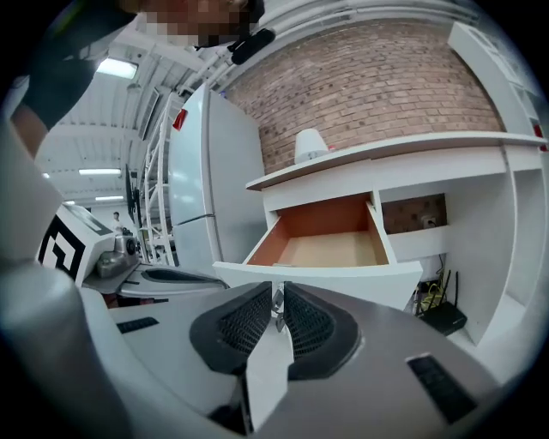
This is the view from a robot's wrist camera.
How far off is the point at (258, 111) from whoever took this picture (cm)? Roughly 101.1 cm
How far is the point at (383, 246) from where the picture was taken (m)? Roughly 0.171 m
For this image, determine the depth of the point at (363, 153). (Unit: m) Roughly 0.225 m
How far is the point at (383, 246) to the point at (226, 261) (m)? Roughly 0.585 m
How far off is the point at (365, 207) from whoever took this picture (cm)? Roughly 30.9 cm
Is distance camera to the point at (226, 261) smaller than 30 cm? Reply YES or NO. NO
